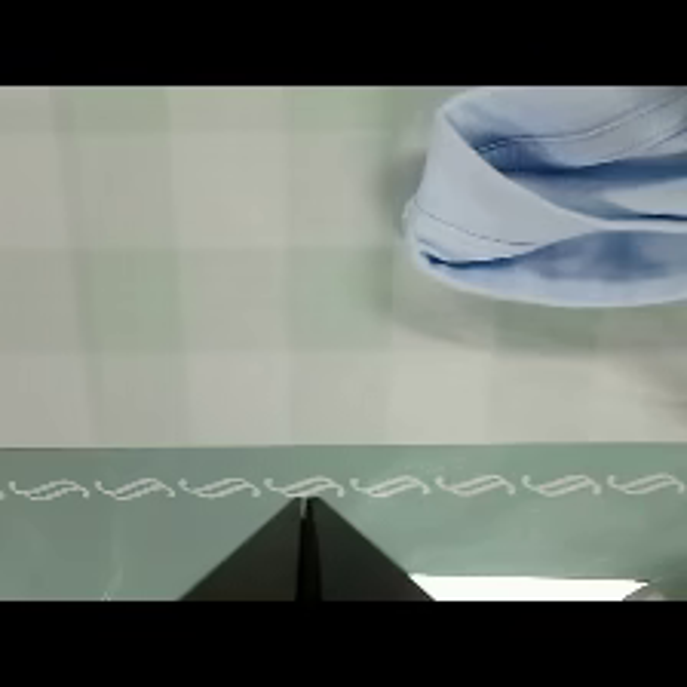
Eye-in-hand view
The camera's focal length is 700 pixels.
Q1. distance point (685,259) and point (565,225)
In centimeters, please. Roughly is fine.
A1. 5 cm

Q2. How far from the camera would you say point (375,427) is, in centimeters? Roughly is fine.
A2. 29 cm

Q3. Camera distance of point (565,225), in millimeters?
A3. 259 mm

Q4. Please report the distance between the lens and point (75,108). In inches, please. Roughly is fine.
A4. 10 in

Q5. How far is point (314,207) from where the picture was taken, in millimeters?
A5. 256 mm

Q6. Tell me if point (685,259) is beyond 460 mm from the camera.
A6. no

